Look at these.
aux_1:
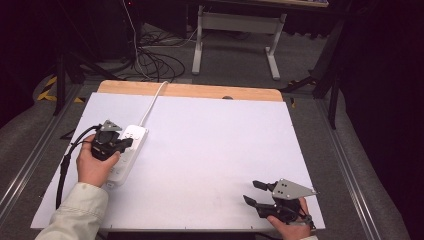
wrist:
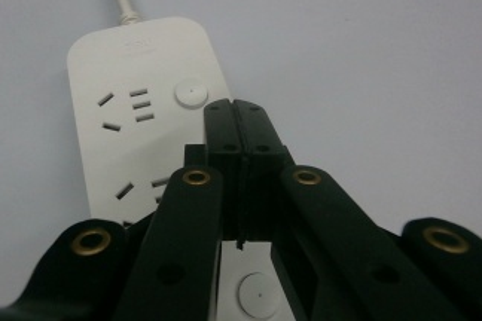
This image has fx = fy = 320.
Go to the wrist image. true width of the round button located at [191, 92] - 1.4 cm
